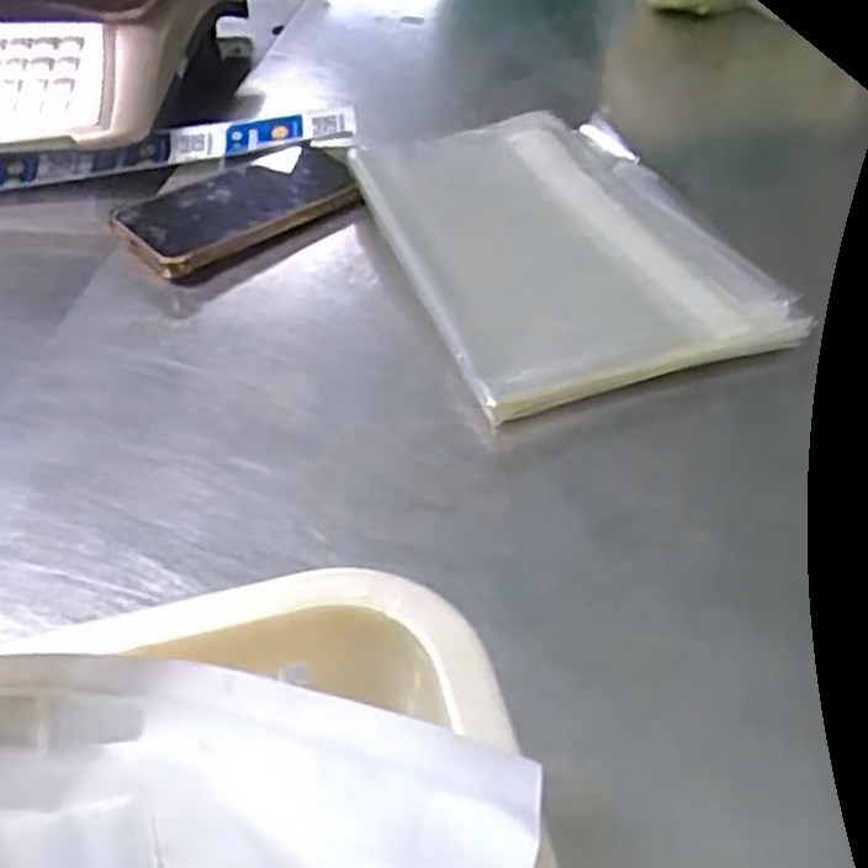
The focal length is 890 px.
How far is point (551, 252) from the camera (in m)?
0.53
